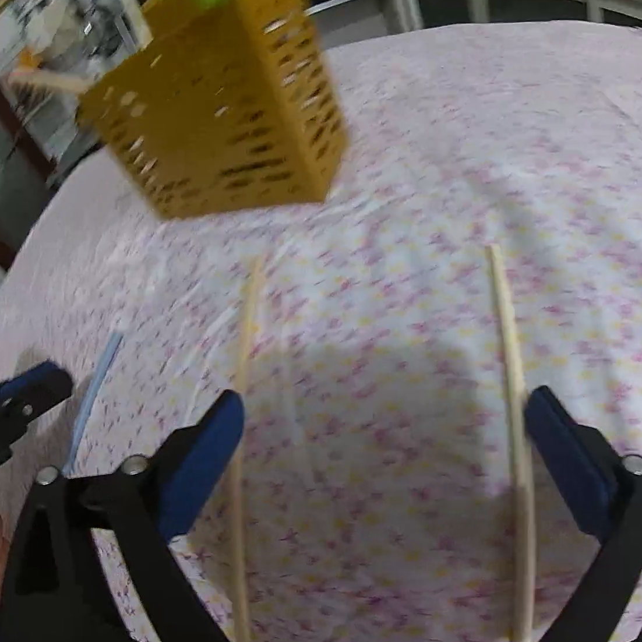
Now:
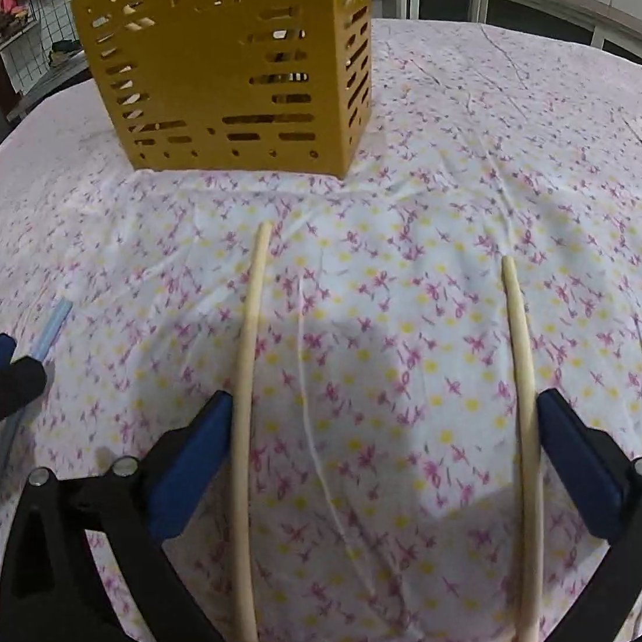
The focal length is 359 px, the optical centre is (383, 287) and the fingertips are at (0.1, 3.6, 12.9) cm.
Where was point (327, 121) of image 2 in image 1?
[296, 161]
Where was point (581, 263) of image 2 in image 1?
[530, 243]
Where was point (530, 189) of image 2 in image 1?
[482, 182]
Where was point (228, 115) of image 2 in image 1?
[221, 169]
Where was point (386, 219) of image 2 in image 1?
[352, 234]
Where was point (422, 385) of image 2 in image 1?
[375, 367]
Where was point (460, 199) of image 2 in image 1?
[417, 205]
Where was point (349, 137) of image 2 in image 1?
[320, 169]
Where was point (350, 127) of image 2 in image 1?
[319, 160]
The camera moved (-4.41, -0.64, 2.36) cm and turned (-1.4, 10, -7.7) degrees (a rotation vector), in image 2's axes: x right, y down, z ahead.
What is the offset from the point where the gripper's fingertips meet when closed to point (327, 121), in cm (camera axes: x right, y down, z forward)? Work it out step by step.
In image 1: (296, 161)
Lens distortion: significant, but it mostly cancels in the depth
Without the rotation = (296, 161) rotated by (1.4, -10, 7.7) degrees = (245, 128)
Shift in x = 245 − 327 = -82 px
Pixels from centre = 245 − 383 = -138 px
Depth = (focal length × move right − pixels from centre × move ahead) ÷ shift = (359 × (-4.41) − (-138) × 2.36) ÷ (-82) = (-1583.19 − (-325.68)) ÷ (-82) = -1257.51 ÷ (-82) = 15.3 cm
Right of the camera ≈ -2.6 cm
Down from the camera ≈ -7.8 cm
From the fingertips = (right, down, depth) − fingertips = (-2.6, -7.8, 15.3) − (0.1, 3.6, 12.9) = (-2.7, -11.4, 2.4) cm
If I closed now, would that point be between the fingertips? no
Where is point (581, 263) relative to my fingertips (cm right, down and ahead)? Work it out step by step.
In image 1: (530, 243)
Lens distortion: too large to triangulate
Depth by eye ≈ 13.9 cm
Right of the camera ≈ 8.6 cm
Down from the camera ≈ -1.0 cm
From the fingertips = (right, down, depth) − fingertips = (8.6, -1.0, 13.9) − (0.1, 3.6, 12.9) = (8.5, -4.6, 1.0) cm
If I closed now, would that point be between the fingertips? no
